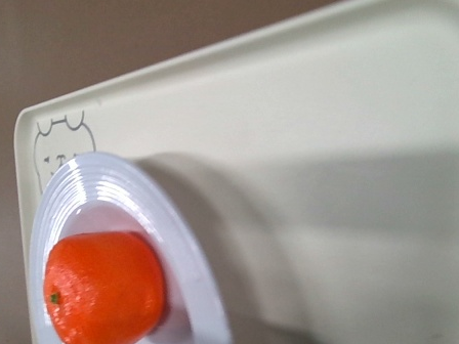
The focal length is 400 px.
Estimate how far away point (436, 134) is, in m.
0.133
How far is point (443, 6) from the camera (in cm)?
12.5
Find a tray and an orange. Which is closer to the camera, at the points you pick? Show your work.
Tray: pixel (325, 146), depth ~ 16.3 cm
Orange: pixel (105, 283), depth ~ 21.4 cm
Compare the depths: 16.3 < 21.4
Closer to the camera: tray
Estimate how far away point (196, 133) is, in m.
0.216
